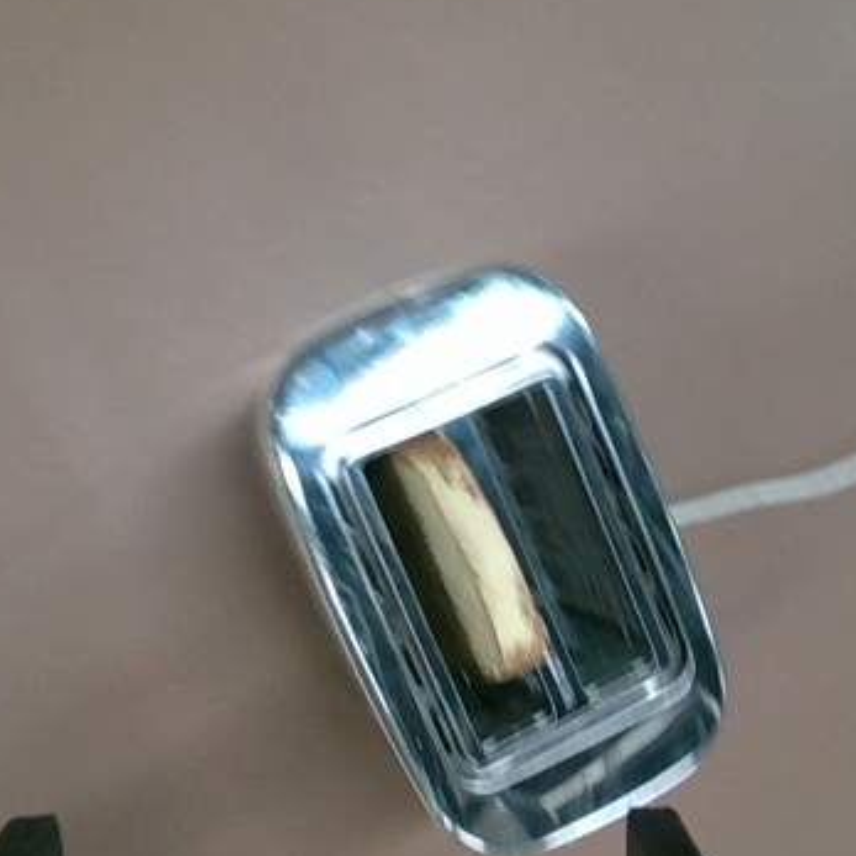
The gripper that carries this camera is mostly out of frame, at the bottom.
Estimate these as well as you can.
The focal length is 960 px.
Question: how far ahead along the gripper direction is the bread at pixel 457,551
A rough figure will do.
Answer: 23 cm

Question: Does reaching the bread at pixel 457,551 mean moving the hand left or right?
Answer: Right

